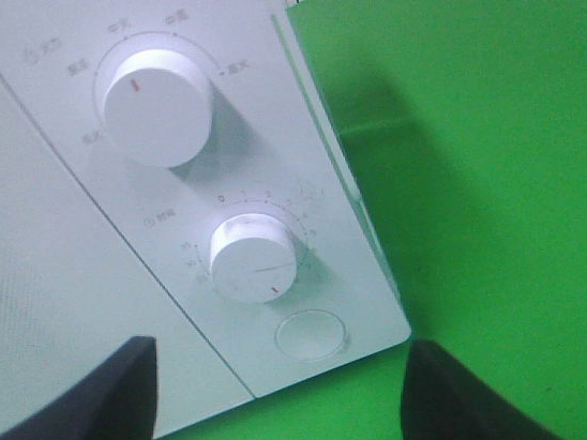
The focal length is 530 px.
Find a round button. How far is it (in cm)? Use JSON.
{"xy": [312, 332], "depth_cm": 26.2}
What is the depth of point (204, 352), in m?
0.27
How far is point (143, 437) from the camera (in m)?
0.11
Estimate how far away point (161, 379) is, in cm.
27.5
